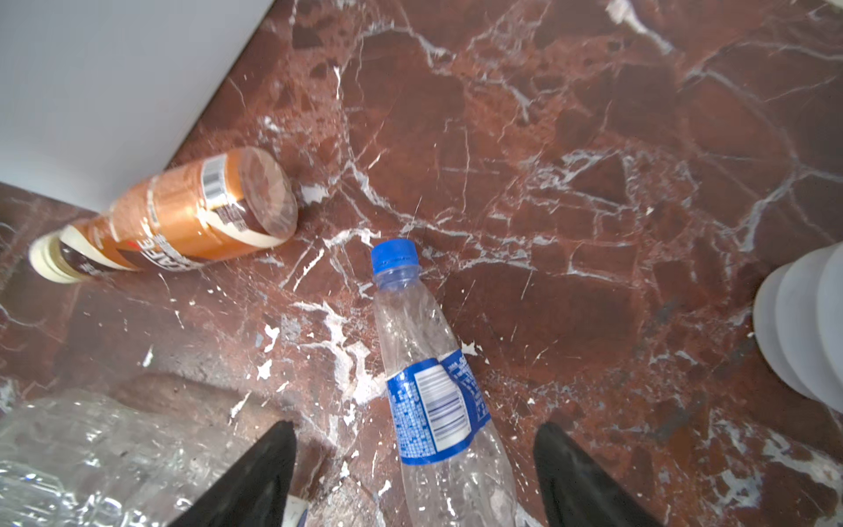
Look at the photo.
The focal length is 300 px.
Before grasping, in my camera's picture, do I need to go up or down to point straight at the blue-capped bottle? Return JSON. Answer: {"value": "down"}
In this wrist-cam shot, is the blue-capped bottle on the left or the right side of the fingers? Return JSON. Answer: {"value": "right"}
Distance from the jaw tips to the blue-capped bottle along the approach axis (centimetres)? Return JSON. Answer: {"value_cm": 2.2}
